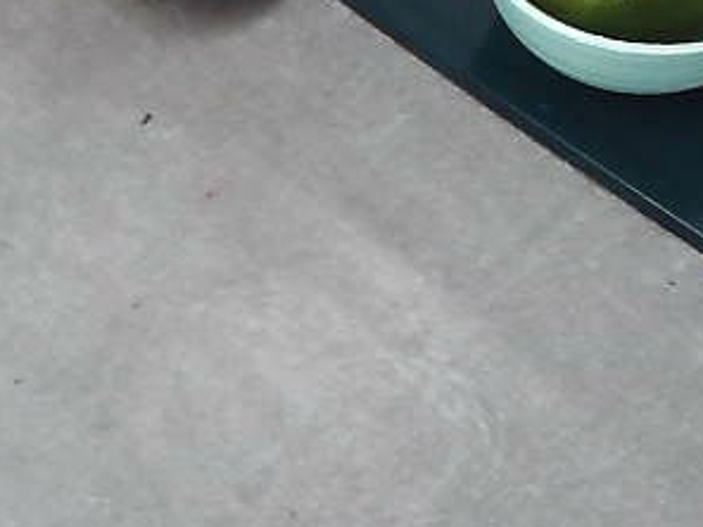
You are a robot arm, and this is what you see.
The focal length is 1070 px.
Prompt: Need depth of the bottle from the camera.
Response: There isn't a bottle in this view.

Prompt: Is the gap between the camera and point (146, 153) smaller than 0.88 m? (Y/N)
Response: Y

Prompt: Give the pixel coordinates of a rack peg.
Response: There isn't a rack peg in this view.

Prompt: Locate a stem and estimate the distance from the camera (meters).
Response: I don't see a stem.

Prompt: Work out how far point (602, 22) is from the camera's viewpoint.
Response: 0.353 m

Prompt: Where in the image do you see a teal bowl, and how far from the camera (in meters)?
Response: (668, 43), 0.359 m

